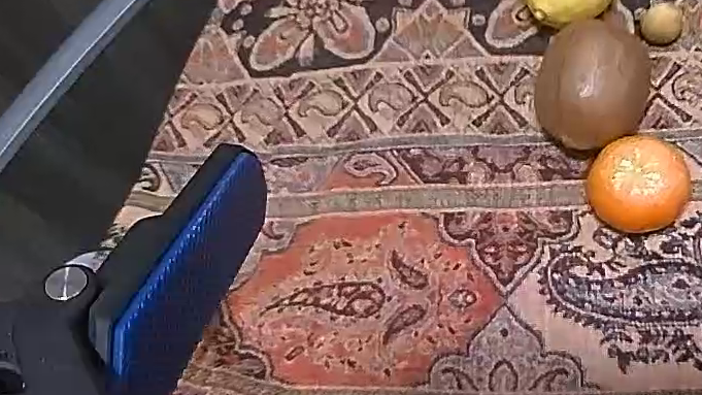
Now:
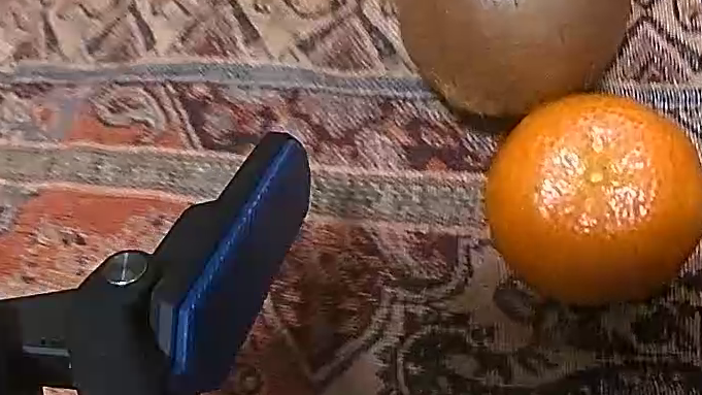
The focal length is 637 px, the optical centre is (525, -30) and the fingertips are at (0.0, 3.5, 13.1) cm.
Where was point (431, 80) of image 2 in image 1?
[554, 136]
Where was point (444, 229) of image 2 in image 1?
[564, 208]
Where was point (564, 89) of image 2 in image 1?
[619, 134]
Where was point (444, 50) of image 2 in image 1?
[562, 123]
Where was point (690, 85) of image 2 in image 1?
[681, 128]
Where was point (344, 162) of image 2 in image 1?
[508, 181]
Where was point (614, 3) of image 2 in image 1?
[641, 90]
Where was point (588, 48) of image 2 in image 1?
[630, 114]
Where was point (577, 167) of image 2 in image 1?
[630, 169]
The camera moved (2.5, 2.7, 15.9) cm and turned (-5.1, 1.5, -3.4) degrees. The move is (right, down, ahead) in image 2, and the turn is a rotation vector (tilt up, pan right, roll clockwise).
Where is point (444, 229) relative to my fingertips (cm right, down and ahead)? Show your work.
Same point in image 1: (564, 208)
Lens distortion: too large to triangulate
Depth ~ 14.1 cm
Right of the camera ~ -1.9 cm
Down from the camera ~ 6.1 cm
From the fingertips = (right, down, depth) - fingertips = (-1.9, 6.1, 14.1) - (0.0, 3.5, 13.1) = (-1.9, 2.6, 1.0) cm
Between the fingers? no
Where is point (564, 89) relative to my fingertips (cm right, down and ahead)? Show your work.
Same point in image 1: (619, 134)
Lens distortion: too large to triangulate
Depth ~ 13.8 cm
Right of the camera = (x - centre x) * depth / focal length = (564 - 525) * 13.8 / 637 = 0.8 cm
Down from the camera = (y - centre y) * depth / focal length = (89 - (-30)) * 13.8 / 637 = 2.6 cm
From the fingertips = (right, down, depth) - fingertips = (0.8, 2.6, 13.8) - (0.0, 3.5, 13.1) = (0.8, -0.9, 0.7) cm
Between the fingers? maybe
